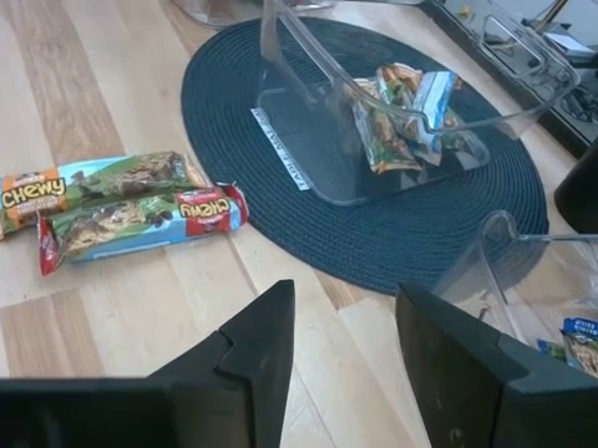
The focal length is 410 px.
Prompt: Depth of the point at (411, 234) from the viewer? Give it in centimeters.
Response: Close to 32.8cm.

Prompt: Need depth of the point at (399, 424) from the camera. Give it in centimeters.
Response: The camera is 23.5cm from the point at (399, 424).

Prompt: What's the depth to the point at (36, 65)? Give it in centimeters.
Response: Close to 32.8cm.

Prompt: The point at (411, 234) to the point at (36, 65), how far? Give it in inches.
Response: About 13.1in, straight-line.

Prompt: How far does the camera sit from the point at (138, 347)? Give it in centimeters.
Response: Somewhere near 22.2cm.

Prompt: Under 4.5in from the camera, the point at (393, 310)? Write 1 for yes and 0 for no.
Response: 0

